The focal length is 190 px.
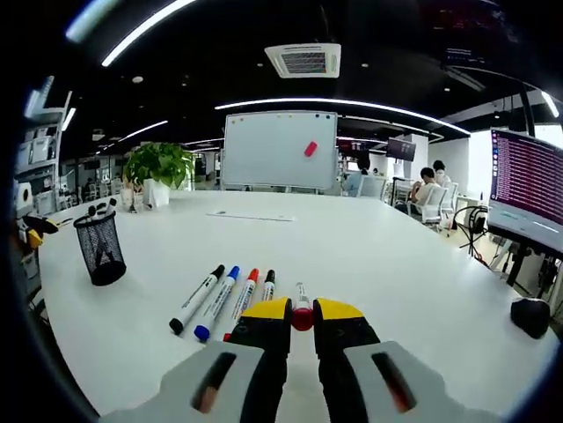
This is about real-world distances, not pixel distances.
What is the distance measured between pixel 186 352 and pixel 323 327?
135 millimetres

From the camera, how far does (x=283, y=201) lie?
0.845 metres

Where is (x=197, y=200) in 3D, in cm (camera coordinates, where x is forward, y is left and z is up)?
(82.1, 48.4, 7.1)

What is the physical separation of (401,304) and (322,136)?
50.59 inches

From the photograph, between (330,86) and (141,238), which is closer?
(141,238)

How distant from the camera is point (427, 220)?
241.9cm

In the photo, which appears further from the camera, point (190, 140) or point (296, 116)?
point (190, 140)

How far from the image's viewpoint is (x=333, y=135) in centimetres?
125.2

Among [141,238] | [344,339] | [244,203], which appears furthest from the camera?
[244,203]

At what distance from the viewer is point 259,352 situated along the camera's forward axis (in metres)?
0.052

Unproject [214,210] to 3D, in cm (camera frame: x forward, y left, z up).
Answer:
(63.4, 29.8, 1.8)

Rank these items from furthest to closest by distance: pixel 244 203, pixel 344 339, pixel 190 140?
pixel 190 140
pixel 244 203
pixel 344 339

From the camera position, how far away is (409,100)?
2887 mm

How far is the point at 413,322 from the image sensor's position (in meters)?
0.148

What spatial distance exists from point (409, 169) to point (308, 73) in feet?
15.645

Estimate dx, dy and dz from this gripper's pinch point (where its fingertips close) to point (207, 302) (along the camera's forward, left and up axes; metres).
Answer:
(0.051, 0.113, -0.045)

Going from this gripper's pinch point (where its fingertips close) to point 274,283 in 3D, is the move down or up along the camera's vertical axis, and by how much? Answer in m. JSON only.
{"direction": "down", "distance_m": 0.031}

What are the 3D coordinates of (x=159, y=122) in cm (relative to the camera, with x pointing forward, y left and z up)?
(375.5, 391.8, 267.5)

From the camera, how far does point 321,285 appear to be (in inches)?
9.15

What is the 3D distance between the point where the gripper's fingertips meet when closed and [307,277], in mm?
132

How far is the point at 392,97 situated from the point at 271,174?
11.652 feet

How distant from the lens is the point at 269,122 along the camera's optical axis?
4.262 ft

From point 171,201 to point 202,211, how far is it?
1.165 ft

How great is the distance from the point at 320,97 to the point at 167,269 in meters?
4.359

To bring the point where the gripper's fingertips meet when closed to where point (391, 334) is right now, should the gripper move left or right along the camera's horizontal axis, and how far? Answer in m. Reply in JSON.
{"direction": "right", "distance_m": 0.085}

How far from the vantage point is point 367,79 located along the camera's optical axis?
252.8 centimetres

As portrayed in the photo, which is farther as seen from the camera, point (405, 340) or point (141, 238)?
point (141, 238)
